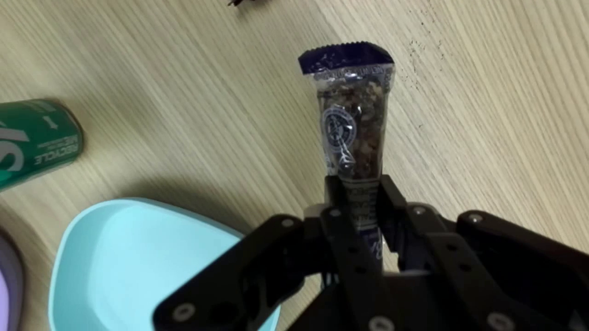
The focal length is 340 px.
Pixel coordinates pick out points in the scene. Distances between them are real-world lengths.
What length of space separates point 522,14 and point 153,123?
0.924 feet

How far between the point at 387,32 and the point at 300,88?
0.241ft

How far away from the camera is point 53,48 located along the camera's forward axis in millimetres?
259

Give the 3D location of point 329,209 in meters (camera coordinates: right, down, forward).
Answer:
(0.012, 0.018, 0.125)

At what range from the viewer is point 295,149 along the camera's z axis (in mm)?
267

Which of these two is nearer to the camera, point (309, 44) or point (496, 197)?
point (309, 44)

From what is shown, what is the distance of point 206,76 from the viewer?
0.257 meters

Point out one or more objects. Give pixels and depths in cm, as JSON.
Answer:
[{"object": "green Sprite can", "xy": [39, 139], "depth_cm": 22.9}, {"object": "snack bar", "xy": [354, 120], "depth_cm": 15.2}]

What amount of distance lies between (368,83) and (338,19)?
0.115 m

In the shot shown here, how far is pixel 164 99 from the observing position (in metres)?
0.264

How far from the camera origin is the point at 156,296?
31.0cm

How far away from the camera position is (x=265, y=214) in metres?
0.283

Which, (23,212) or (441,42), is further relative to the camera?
(23,212)

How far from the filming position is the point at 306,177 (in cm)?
27.2

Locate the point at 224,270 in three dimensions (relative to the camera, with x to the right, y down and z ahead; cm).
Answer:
(-2.1, 3.1, 9.6)

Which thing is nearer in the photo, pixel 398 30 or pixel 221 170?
pixel 398 30

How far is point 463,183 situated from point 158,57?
25.5 centimetres

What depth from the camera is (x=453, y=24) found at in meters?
0.236
